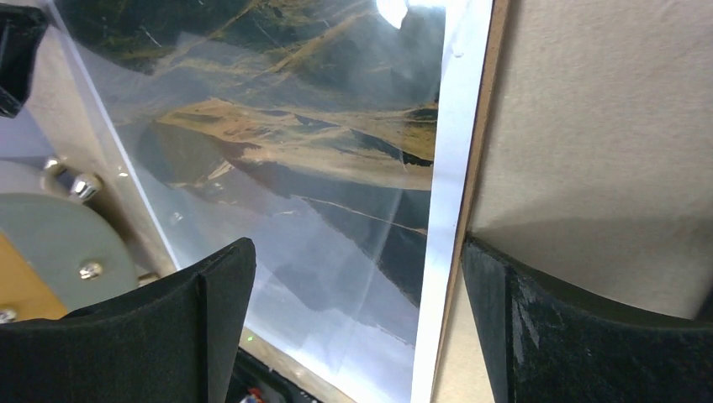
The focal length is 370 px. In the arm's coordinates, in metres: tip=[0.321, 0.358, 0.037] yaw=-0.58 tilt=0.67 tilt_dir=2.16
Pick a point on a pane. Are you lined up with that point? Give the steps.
Pane: at (268, 96)
Where the gripper would land if lowered straight down: (389, 216)
Offset right in the picture: about -0.067 m
Offset up in the picture: about 0.042 m
Picture right, in the arm's axes = (cos(yaw), sin(yaw)) = (cos(-0.58), sin(-0.58)) = (0.836, -0.548)
Picture up, in the arm's axes = (-sin(yaw), cos(yaw)) = (0.548, 0.836)
Move = offset right * picture right + offset up * picture up = -0.067 * (0.836, -0.548) + 0.042 * (0.548, 0.836) = (-0.033, 0.072) m
Target = tip + move = (0.321, 0.358) + (-0.033, 0.072) = (0.288, 0.430) m
Distance to move = sqrt((-0.033)^2 + 0.072^2) = 0.079 m
Lined up (within 0.02 m)? 0.079 >= 0.02, so no
